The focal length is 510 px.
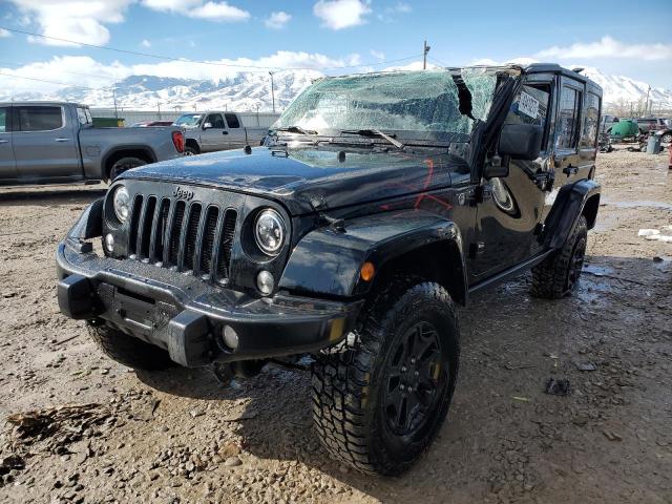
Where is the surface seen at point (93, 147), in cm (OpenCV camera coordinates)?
(-467, -202, 994)

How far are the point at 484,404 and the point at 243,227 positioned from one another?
183cm

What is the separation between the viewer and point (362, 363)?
6.87 feet

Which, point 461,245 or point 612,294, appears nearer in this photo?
point 461,245

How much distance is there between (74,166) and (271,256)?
928 centimetres

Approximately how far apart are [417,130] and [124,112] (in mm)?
44049

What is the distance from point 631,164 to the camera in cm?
1827

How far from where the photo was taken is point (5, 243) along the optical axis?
6758 mm

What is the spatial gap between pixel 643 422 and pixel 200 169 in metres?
2.75

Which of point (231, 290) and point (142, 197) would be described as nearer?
point (231, 290)

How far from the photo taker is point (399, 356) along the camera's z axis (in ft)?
7.65

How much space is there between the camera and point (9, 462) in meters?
2.49

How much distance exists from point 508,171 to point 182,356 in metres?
2.33

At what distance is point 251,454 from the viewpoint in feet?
8.52

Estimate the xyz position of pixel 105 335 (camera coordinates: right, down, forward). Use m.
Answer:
(-1.35, 0.49, 3.02)

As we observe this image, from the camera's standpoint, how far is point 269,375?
11.1 feet

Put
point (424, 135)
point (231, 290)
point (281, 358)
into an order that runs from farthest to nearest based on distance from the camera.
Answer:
point (424, 135)
point (281, 358)
point (231, 290)

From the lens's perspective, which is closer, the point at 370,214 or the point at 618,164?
the point at 370,214

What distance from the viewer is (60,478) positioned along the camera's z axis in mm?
2410

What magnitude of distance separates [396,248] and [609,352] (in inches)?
96.9

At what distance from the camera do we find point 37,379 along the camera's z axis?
3283 millimetres

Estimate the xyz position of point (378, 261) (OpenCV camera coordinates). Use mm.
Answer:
(167, 39, 2023)

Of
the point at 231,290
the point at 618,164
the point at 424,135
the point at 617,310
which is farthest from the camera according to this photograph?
the point at 618,164
